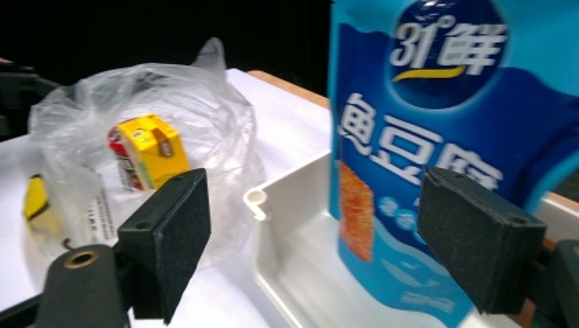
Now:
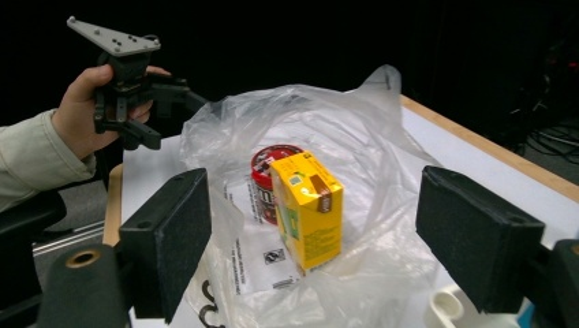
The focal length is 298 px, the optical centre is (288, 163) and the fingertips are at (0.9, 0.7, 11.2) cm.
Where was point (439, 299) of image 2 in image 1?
[251, 195]
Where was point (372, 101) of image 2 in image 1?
[208, 68]
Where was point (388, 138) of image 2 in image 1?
[224, 97]
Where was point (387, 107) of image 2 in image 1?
[219, 70]
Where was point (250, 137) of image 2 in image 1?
[108, 113]
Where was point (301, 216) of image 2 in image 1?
[147, 163]
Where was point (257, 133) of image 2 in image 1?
[114, 108]
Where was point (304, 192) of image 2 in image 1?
[143, 140]
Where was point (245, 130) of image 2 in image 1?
[101, 106]
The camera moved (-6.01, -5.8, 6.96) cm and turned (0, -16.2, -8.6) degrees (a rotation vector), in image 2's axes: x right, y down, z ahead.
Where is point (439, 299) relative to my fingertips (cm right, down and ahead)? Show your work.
Same point in image 1: (251, 195)
Lens distortion: small
Without the rotation = (251, 195) rotated by (0, 16.2, 8.6) degrees = (331, 196)
Disparity in x = 331 − 439 = -108 px
Pixels from centre = 331 − 288 = 43 px
Depth = (focal length × move right − pixels from centre × move ahead) ÷ disparity = (298 × (-6.01) − 43 × 6.96) ÷ (-108) = (-1790.98 − 299.28) ÷ (-108) = -2090.26 ÷ (-108) = 19.4 cm
Right of the camera = (x − centre x) × depth ÷ focal length = (439 − 288) × 19.4 ÷ 298 = 9.8 cm
Down from the camera = (y − centre y) × depth ÷ focal length = (299 − 163) × 19.4 ÷ 298 = 8.9 cm
Offset = (right, down, depth) − fingertips = (9.8, 8.9, 19.4) − (0.9, 0.7, 11.2) = (8.9, 8.2, 8.2) cm
Between the fingers? no
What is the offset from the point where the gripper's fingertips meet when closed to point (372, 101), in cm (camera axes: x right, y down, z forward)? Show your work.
Same point in image 1: (208, 68)
Lens distortion: small
Without the rotation = (208, 68) rotated by (0, 16.2, 8.6) degrees = (308, 66)
Disparity in x = 308 − 372 = -64 px
Pixels from centre = 308 − 288 = 20 px
Depth = (focal length × move right − pixels from centre × move ahead) ÷ disparity = (298 × (-6.01) − 20 × 6.96) ÷ (-64) = (-1790.98 − 139.2) ÷ (-64) = -1930.18 ÷ (-64) = 30.2 cm
Right of the camera = (x − centre x) × depth ÷ focal length = (372 − 288) × 30.2 ÷ 298 = 8.5 cm
Down from the camera = (y − centre y) × depth ÷ focal length = (101 − 163) × 30.2 ÷ 298 = -6.3 cm
Offset = (right, down, depth) − fingertips = (8.5, -6.3, 30.2) − (0.9, 0.7, 11.2) = (7.6, -7.0, 19.0) cm
Between the fingers? no
